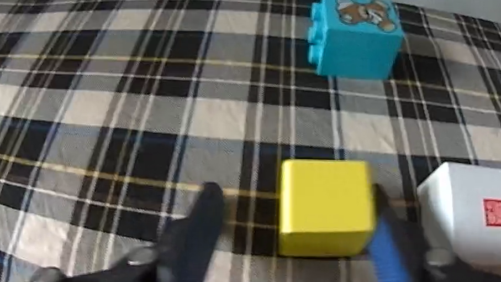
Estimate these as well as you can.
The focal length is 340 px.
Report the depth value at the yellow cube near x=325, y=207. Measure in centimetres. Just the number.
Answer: 10.1
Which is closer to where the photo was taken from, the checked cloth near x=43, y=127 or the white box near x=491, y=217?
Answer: white box
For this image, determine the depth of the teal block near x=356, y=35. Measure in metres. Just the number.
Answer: 0.151
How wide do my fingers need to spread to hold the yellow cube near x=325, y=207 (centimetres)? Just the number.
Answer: 3.0
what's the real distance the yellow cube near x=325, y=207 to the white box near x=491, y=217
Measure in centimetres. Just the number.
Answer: 6.0
